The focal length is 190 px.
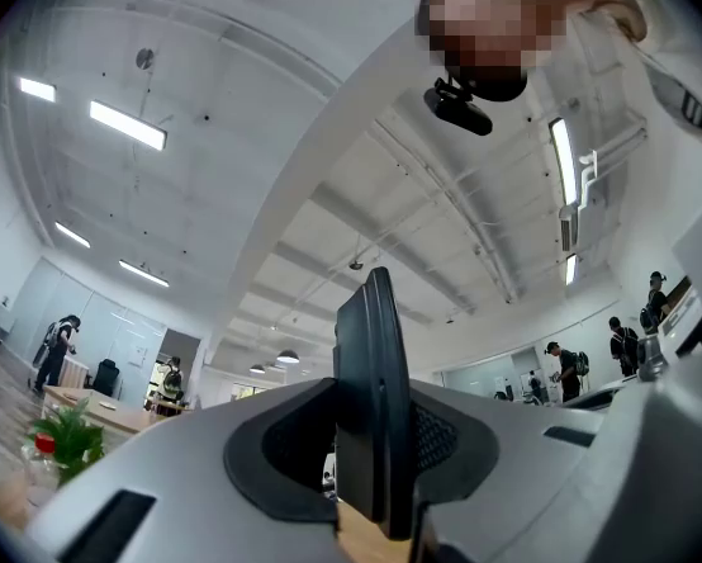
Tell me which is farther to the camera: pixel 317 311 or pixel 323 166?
pixel 317 311

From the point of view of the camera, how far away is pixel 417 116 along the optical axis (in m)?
1.631

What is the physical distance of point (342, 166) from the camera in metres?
2.280

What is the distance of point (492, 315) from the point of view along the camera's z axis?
15.711ft

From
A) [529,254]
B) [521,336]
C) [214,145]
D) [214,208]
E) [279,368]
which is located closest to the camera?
[214,145]

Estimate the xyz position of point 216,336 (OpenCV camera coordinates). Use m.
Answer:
(-2.603, 1.045, 3.200)

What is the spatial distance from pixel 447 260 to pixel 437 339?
338.2 centimetres

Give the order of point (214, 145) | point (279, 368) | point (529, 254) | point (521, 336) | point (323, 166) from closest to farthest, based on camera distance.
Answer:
point (323, 166) → point (214, 145) → point (529, 254) → point (521, 336) → point (279, 368)

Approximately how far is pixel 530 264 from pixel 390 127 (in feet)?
13.694

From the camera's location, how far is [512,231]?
8.968 feet

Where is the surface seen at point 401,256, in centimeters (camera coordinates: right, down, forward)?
(92.0, -46.1, 345.5)

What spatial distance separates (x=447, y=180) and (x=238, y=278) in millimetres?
2564

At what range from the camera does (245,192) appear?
258.0cm

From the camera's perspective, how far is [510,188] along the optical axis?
212.4 centimetres

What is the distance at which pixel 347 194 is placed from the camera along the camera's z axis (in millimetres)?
2621

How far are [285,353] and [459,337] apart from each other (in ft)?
16.399

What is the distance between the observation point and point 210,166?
2.188 metres

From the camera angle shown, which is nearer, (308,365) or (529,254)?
(529,254)

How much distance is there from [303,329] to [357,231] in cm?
422.4

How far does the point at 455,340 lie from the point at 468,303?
124.8 cm

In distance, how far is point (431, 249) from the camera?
3.402 meters

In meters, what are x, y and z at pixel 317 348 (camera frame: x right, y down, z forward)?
(-1.245, 2.447, 6.787)
